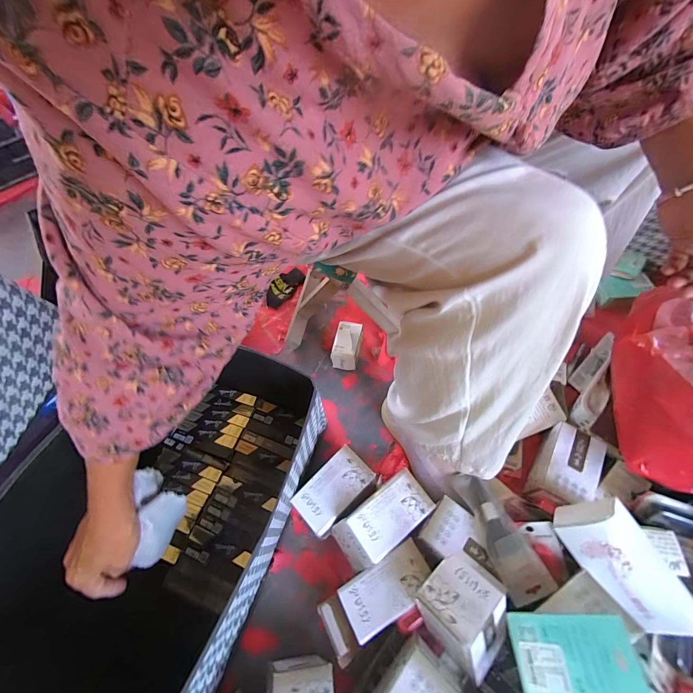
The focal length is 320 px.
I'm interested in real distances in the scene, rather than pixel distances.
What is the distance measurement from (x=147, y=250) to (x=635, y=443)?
0.587 meters

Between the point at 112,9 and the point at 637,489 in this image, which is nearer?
the point at 112,9

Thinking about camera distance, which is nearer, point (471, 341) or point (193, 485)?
point (471, 341)

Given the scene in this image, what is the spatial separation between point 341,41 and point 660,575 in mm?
587

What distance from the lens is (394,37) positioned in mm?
124

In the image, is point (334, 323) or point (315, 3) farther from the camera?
point (334, 323)

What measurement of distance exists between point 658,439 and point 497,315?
0.378 metres

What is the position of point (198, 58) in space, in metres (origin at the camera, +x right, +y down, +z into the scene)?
(-0.055, -0.106, 0.119)

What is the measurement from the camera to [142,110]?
12.8cm

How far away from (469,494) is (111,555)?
452 mm

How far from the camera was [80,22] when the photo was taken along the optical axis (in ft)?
0.370

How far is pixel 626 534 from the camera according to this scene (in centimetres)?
38.1

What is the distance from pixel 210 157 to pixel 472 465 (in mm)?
435

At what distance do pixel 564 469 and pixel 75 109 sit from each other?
62.3 centimetres

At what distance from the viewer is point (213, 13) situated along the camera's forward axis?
0.393 feet

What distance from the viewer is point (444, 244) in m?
0.224

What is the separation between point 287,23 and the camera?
12.7cm

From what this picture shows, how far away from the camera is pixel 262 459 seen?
551 mm

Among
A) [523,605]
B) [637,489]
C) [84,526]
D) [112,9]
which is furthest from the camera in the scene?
[637,489]

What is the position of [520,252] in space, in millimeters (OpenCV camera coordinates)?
(104, -56, 193)

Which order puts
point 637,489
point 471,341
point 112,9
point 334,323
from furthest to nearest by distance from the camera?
point 334,323 → point 637,489 → point 471,341 → point 112,9

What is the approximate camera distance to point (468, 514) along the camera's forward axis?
0.460m

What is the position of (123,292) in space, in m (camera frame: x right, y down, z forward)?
(-0.151, -0.037, 0.219)
